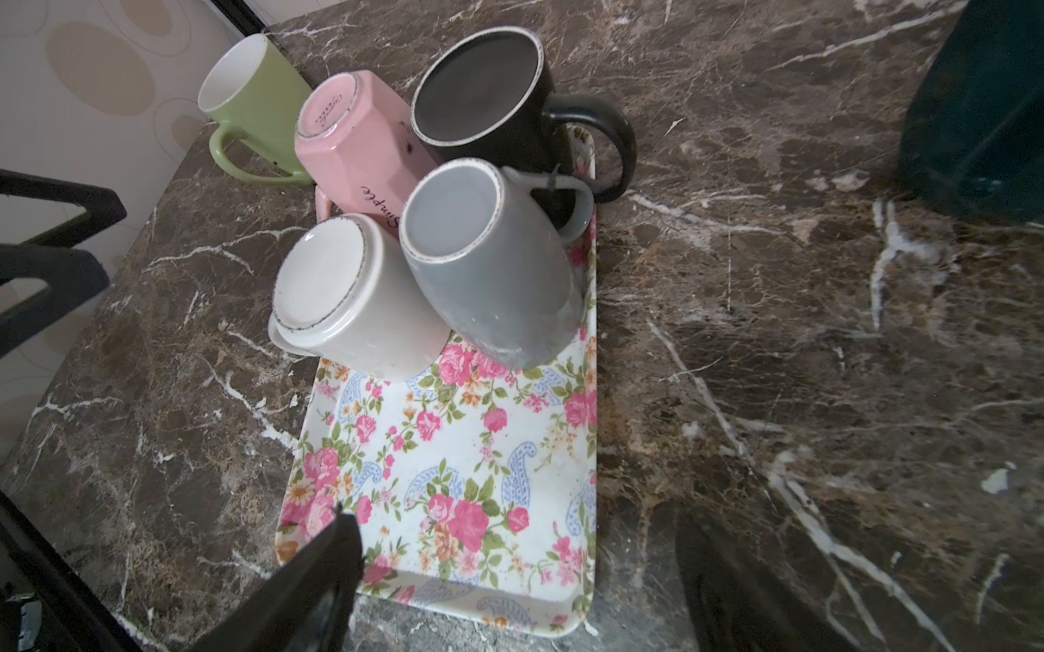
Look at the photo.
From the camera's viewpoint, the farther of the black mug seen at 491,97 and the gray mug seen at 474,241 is the black mug.
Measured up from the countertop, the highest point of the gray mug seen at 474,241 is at 107 millimetres.
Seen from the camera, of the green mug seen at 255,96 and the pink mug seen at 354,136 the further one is the green mug.
